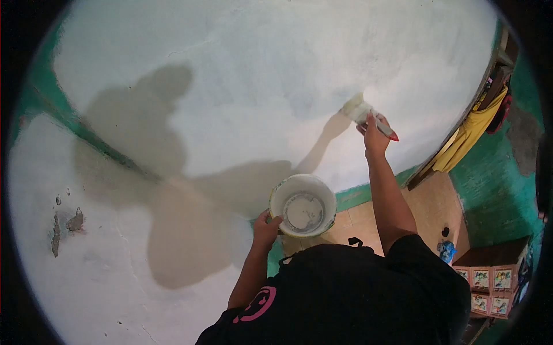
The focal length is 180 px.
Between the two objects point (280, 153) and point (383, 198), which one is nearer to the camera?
point (383, 198)

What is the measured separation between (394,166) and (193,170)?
1.38 m

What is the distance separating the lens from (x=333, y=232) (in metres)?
1.97

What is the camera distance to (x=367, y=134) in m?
0.39

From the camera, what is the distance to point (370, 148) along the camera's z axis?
1.278 feet

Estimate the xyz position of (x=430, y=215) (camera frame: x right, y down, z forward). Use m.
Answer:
(2.055, 0.509, 1.723)

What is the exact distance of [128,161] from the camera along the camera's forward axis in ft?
1.32

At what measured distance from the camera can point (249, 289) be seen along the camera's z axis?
39.9 cm

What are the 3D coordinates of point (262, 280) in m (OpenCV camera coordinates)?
(-0.046, 0.279, 0.425)

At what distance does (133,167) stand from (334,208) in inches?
24.69

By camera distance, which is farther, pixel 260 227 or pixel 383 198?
pixel 260 227

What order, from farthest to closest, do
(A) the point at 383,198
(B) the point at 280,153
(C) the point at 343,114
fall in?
(B) the point at 280,153 > (C) the point at 343,114 > (A) the point at 383,198

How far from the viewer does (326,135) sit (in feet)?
1.89

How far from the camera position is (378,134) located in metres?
0.38

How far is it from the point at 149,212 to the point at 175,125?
0.32m

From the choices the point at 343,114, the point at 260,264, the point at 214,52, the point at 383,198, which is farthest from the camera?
the point at 343,114

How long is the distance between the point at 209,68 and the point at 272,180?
1.779 ft

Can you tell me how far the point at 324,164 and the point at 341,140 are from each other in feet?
0.59

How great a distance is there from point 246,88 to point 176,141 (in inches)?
9.57

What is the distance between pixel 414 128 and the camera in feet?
2.32

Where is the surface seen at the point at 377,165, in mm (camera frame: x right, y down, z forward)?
(236, -31, 381)

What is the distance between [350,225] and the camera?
188.1cm

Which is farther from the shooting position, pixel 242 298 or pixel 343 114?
pixel 343 114
